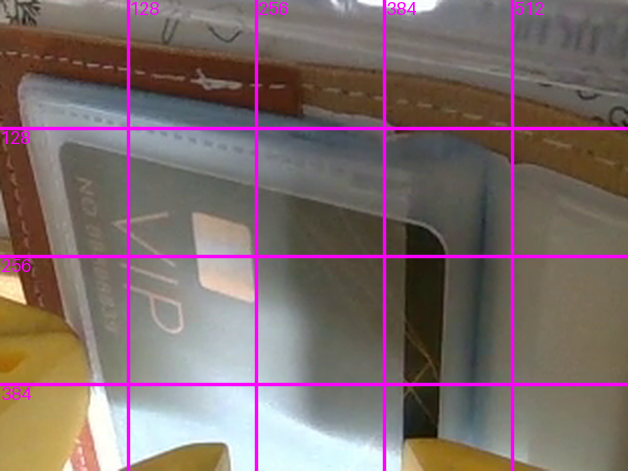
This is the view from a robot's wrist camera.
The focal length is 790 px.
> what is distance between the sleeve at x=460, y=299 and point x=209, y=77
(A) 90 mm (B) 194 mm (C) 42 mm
C
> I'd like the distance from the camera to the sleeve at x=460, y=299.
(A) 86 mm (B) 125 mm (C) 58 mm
A
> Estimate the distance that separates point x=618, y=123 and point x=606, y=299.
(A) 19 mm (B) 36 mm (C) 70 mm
A
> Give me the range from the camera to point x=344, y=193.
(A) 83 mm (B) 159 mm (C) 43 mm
A
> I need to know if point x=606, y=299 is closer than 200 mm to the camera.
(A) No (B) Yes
B
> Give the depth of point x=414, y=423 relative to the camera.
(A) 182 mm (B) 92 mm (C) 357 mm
B
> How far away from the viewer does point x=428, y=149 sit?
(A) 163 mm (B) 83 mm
B
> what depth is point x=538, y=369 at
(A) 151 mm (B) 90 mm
B
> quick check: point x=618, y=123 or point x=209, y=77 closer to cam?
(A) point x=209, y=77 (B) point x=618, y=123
B
